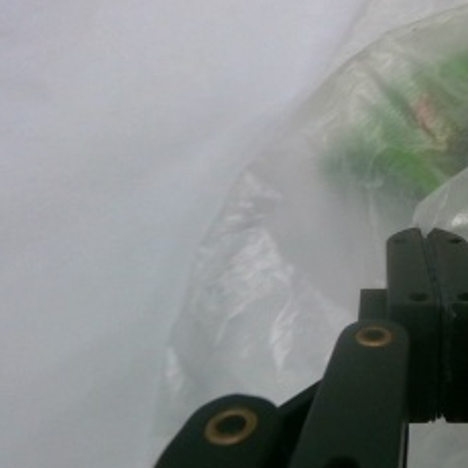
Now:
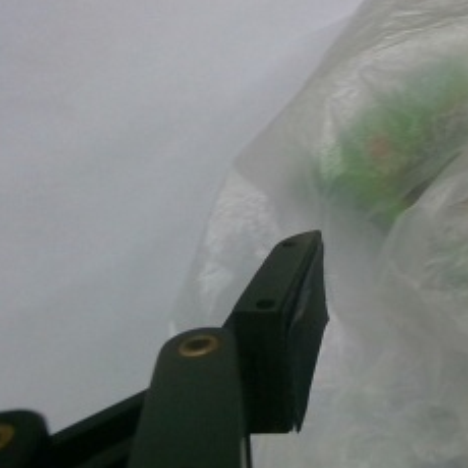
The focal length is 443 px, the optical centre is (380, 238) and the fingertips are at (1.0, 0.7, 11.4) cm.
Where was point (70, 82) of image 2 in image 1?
[51, 55]
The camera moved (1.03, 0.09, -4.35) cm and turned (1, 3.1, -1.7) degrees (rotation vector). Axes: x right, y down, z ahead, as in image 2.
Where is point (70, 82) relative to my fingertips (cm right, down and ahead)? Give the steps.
Same point in image 1: (51, 55)
Lens distortion: small
Corrected for the turn = (51, 55) rotated by (-1, -3.1, 1.7) degrees = (21, 46)
Disparity in x = 21 - 70 = -49 px
Pixels from centre = 21 - 380 = -359 px
Depth = (focal length * move right - pixels from centre * move ahead) / disparity = (443 * 1.03 - (-359) * (-4.35)) / (-49) = (456.29 - 1561.65) / (-49) = -1105.36 / (-49) = 22.6 cm
Right of the camera ~ -16.0 cm
Down from the camera ~ -8.1 cm
Offset = (right, down, depth) - fingertips = (-16.0, -8.1, 22.6) - (1.0, 0.7, 11.4) = (-17.0, -8.8, 11.2) cm
Between the fingers? no
